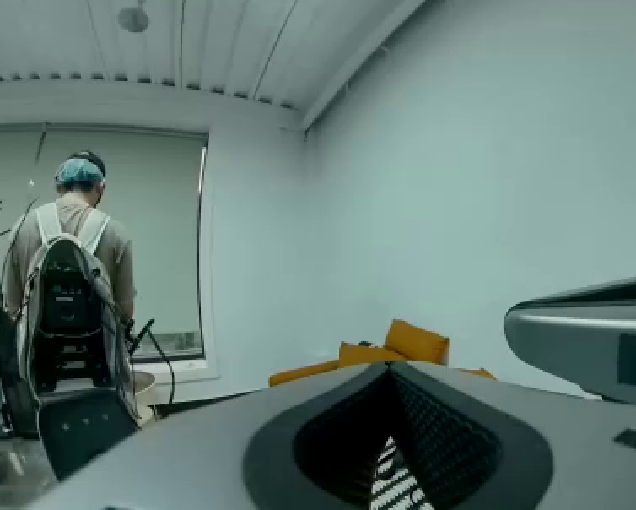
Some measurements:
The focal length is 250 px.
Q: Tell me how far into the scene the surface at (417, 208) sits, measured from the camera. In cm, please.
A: 128.5 cm.
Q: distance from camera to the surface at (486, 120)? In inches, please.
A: 34.8 in.
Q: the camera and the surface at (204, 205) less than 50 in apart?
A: Nope.
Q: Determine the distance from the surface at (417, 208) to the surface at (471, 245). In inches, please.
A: 15.6 in.
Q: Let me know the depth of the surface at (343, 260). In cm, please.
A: 195.1 cm.
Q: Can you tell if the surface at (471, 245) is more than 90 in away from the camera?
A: Nope.
